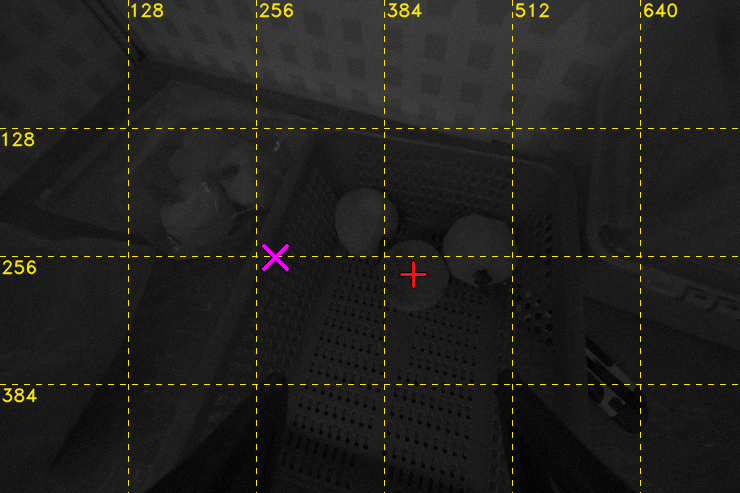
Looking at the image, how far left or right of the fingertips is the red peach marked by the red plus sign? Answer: The arm's lateral step to align the jaws with the red peach marked by the red plus sign is 21 millimeters right.
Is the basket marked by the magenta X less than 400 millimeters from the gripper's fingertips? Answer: Yes
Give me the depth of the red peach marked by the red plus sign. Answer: Looking through the camera, the red peach marked by the red plus sign is about 262 millimeters away.
